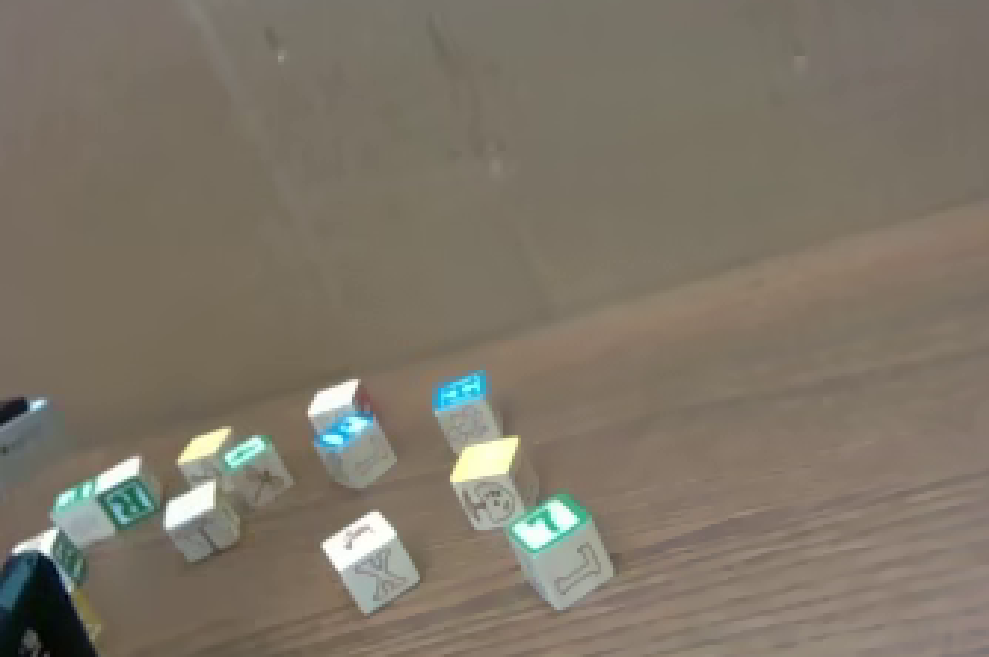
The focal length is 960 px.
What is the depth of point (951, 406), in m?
0.410
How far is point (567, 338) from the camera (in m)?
0.618
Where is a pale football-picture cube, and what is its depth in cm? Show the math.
Location: (365, 548)
Edge pixels: (350, 524), (392, 599)
Size in the image = √((392 − 350)² + (599 − 524)²) = 86 px
True size ≈ 3.9 cm
Depth = focal length × true size ÷ size in the image = 960 × 3.9 ÷ 86 = 43.5 cm
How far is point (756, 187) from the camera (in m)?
0.586
